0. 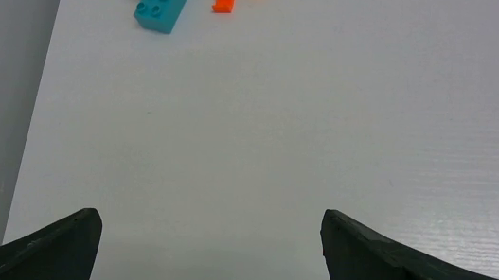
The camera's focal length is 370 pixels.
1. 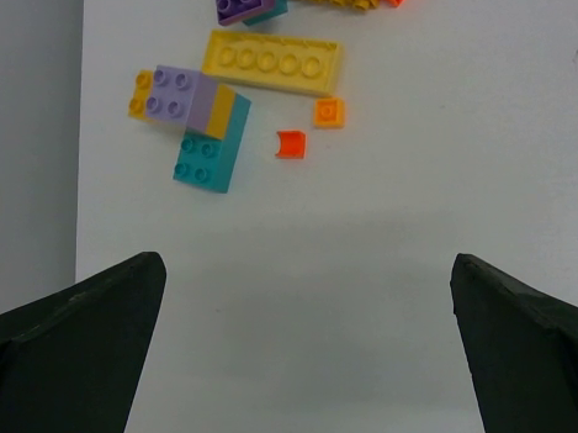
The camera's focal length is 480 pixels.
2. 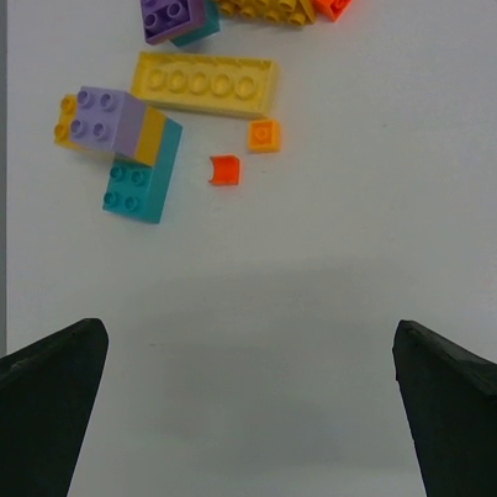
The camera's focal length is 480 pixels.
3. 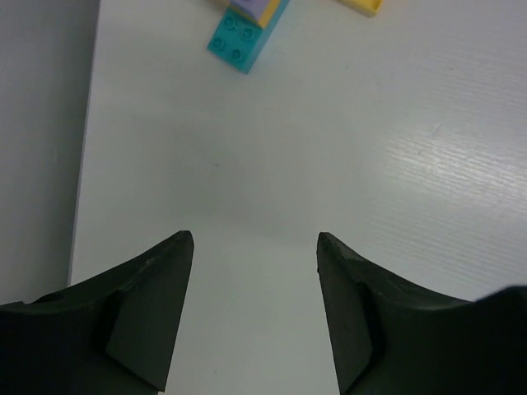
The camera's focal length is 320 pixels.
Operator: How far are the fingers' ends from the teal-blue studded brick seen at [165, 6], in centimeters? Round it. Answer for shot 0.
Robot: 24cm
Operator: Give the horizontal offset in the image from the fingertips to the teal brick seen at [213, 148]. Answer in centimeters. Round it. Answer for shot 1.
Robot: left: 6cm
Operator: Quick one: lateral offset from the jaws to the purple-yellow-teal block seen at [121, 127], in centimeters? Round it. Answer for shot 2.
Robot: left: 7cm
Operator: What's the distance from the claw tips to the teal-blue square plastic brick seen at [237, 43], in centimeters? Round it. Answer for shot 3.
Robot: 16cm
